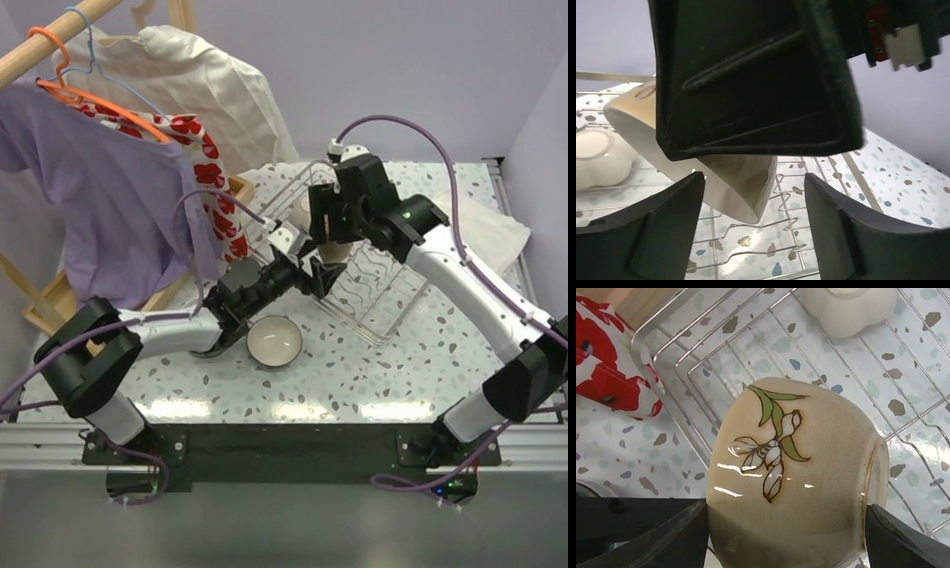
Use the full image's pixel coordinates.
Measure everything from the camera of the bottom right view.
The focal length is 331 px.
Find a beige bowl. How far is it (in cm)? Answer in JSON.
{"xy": [783, 459], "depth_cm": 12.9}
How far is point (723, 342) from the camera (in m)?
0.394
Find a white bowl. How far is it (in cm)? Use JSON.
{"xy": [850, 295], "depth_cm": 31.1}
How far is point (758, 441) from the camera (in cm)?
13.2
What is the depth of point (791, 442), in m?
0.130
